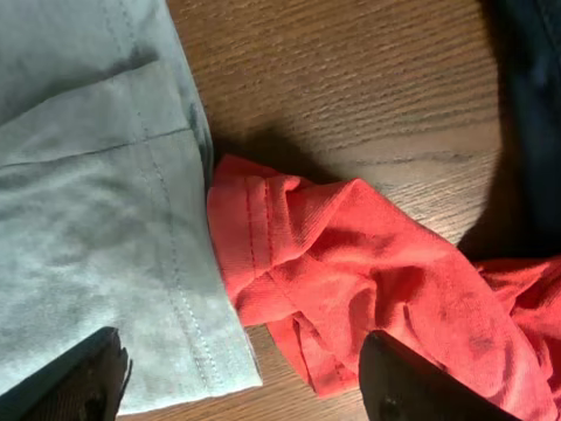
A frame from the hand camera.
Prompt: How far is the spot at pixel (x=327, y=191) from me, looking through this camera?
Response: Close to 12.2 centimetres.

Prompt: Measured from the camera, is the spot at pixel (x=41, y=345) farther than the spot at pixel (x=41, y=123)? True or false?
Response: True.

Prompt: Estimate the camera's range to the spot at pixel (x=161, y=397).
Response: Maybe 15.8 centimetres.

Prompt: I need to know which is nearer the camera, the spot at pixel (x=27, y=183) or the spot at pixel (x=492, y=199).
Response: I'd say the spot at pixel (x=27, y=183).

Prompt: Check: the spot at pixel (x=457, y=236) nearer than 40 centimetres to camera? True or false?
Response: True.

